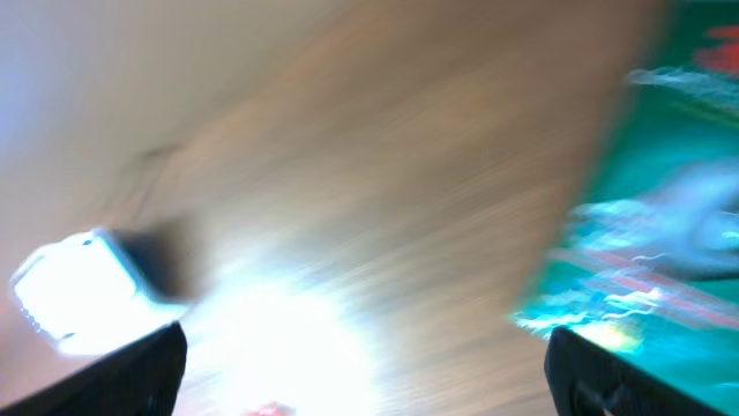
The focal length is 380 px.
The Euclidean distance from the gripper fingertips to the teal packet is 22.8 cm.
